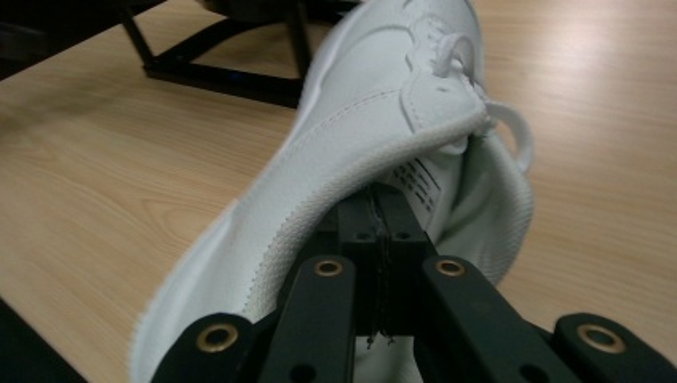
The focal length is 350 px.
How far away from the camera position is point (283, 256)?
95 mm

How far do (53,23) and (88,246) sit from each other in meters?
0.530

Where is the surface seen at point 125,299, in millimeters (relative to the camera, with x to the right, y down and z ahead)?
(-131, 66, 213)

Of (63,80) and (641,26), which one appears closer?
(641,26)

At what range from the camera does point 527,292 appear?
177 millimetres

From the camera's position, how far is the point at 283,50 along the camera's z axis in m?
0.426

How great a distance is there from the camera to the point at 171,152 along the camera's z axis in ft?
1.026

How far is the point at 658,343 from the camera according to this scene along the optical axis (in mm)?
153

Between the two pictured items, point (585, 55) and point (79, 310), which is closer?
point (79, 310)

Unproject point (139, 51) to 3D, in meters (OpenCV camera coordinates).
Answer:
(-0.238, -0.170, 0.416)

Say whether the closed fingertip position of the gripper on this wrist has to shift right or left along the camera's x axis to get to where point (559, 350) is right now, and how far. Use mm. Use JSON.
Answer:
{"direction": "right", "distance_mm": 28}

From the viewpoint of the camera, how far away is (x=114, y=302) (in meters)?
0.213

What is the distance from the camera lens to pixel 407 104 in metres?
0.113

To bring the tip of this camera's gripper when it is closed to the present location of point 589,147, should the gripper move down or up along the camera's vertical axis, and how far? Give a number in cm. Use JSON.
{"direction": "up", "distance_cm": 3.9}

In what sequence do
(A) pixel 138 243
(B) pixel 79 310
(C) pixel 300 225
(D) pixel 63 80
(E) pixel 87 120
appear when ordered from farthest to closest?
(D) pixel 63 80, (E) pixel 87 120, (A) pixel 138 243, (B) pixel 79 310, (C) pixel 300 225

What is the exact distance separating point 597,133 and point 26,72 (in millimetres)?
711

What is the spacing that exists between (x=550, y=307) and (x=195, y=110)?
0.345 meters

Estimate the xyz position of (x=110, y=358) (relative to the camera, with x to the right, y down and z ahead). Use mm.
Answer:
(-124, 91, 188)

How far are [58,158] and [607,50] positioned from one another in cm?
53.1

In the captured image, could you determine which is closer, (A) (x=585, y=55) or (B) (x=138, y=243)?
(B) (x=138, y=243)

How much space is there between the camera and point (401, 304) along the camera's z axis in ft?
0.262

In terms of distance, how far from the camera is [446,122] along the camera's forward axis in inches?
4.13

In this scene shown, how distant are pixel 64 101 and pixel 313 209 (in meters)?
0.476

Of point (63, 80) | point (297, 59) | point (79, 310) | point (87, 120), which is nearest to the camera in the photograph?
point (79, 310)

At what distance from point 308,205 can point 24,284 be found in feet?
0.829

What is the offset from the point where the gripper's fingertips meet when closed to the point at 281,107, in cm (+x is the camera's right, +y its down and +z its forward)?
(-6.2, -9.0, 22.3)

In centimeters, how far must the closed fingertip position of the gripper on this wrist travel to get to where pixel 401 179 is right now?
1.8
